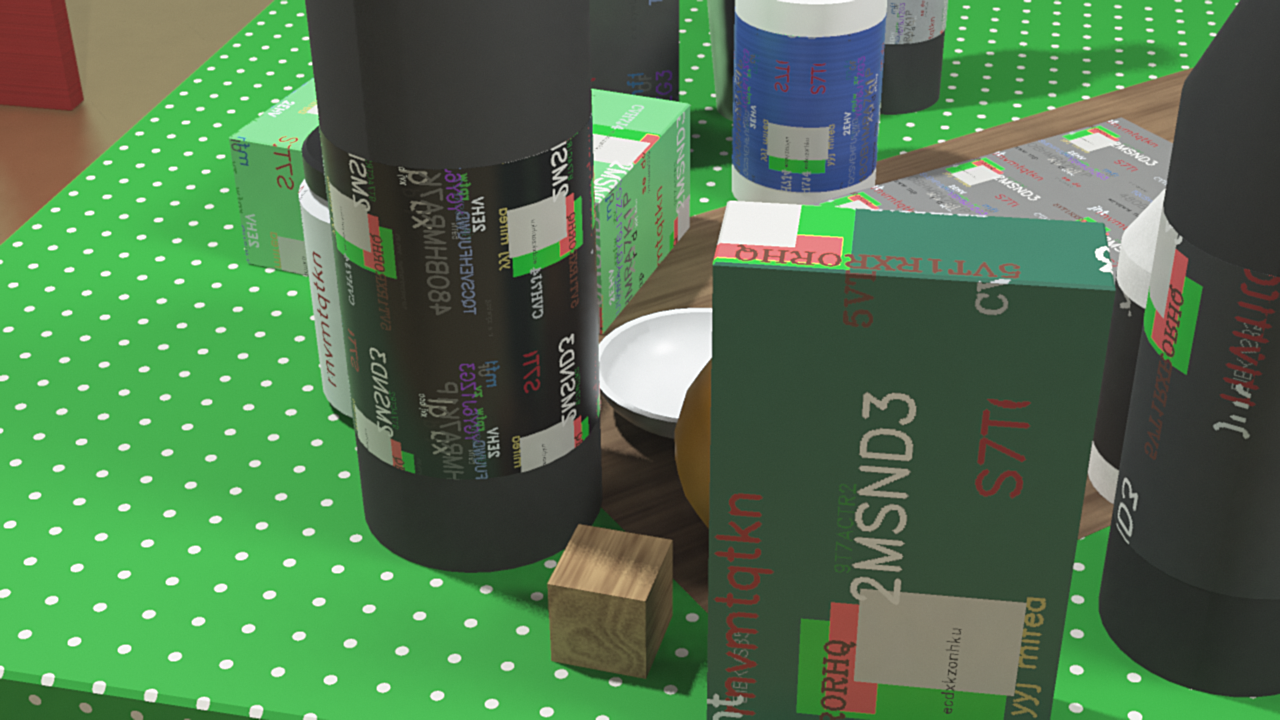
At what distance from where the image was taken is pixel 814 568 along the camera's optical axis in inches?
19.66

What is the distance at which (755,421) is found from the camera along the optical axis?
1.562 feet

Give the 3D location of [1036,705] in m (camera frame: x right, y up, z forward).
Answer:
(0.116, -0.101, 0.514)

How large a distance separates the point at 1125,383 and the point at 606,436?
0.196 metres

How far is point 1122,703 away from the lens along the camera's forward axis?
554mm

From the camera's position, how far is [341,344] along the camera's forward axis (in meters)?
0.668

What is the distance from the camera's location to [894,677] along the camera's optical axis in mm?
516

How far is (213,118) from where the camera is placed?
0.943 m

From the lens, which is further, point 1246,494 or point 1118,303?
point 1118,303

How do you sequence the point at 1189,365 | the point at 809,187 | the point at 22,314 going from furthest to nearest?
the point at 809,187
the point at 22,314
the point at 1189,365

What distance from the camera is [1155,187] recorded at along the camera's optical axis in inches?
32.13

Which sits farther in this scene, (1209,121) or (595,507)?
(595,507)

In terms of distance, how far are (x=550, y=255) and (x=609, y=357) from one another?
146 millimetres

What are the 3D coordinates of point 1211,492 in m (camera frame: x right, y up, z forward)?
(0.169, -0.039, 0.521)

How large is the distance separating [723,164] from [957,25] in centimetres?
23.9

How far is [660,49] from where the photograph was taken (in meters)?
0.848

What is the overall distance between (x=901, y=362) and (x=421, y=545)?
0.716 ft
